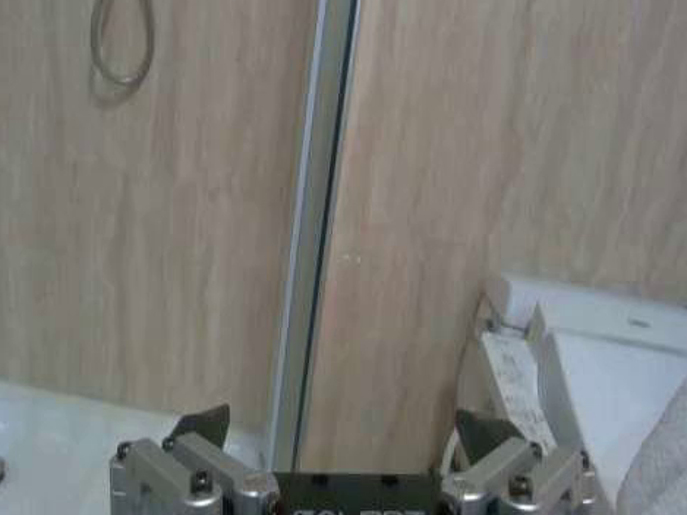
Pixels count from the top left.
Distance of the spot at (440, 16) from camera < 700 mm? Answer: no
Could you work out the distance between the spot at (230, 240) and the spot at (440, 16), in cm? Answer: The distance is about 59.4 cm.
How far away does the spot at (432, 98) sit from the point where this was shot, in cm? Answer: The camera is 107.6 cm from the spot at (432, 98).
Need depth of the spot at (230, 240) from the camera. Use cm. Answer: It's roughly 110.1 cm from the lens.
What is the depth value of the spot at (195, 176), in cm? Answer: It's roughly 107.0 cm from the lens.
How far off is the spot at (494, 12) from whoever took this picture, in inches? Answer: About 41.3 in from the camera.
